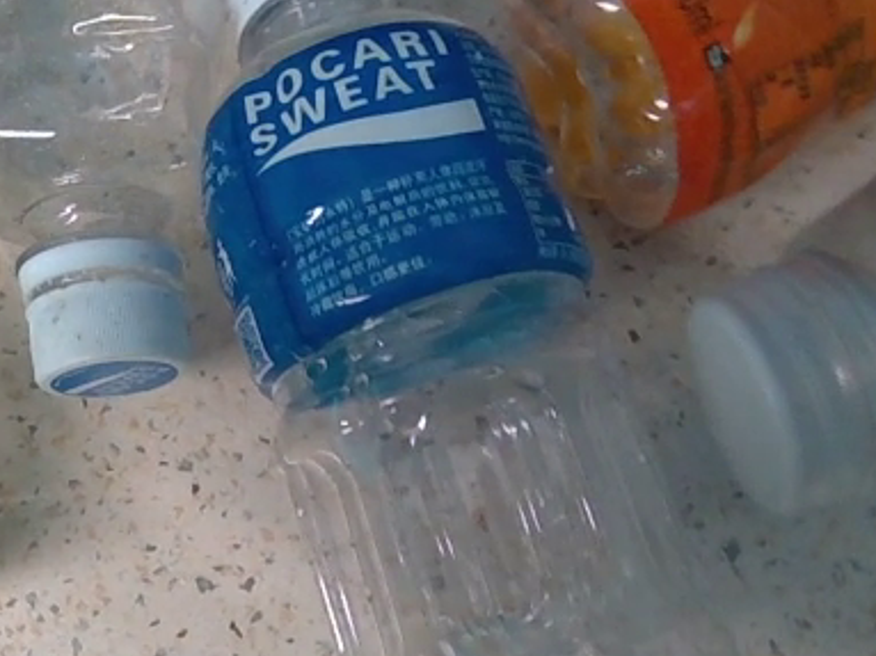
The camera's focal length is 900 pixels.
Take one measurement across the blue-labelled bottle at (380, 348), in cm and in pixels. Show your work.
Real size ≈ 5.7 cm
Endpoints: (263, 388), (586, 280)
Apparent size = √((586 − 263)² + (388 − 280)²) = 341 px
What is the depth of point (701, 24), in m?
0.135
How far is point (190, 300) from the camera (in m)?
0.205
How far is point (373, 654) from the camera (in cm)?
18.9
